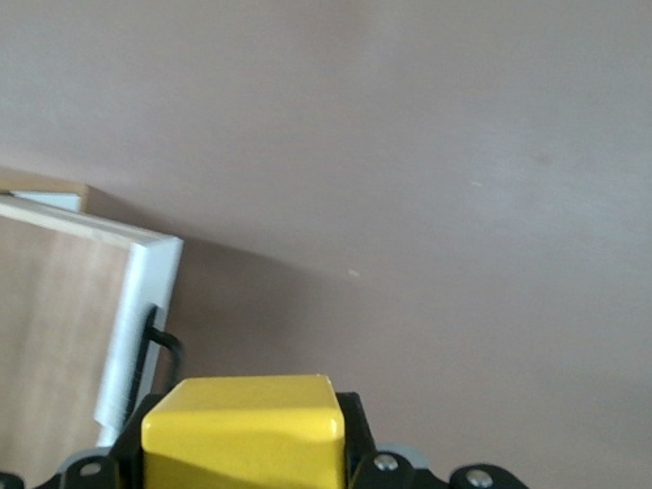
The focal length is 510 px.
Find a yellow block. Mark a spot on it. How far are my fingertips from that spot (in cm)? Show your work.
Where the fingertips would meet: at (251, 416), depth ~ 16.4 cm
Yellow block: at (245, 468), depth ~ 12.7 cm
Ahead = object depth - fingertip depth = 12.7 - 16.4 = -3.7 cm
Right of the fingertips ~ 0.1 cm
Down from the fingertips ~ 0.0 cm
Distance = sqrt(ahead**2 + right**2 + down**2) = sqrt((-3.7)**2 + 0.1**2 + 0.0**2) = 3.7 cm
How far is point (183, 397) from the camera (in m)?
0.143
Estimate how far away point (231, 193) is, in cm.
54.0
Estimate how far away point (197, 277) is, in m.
0.551
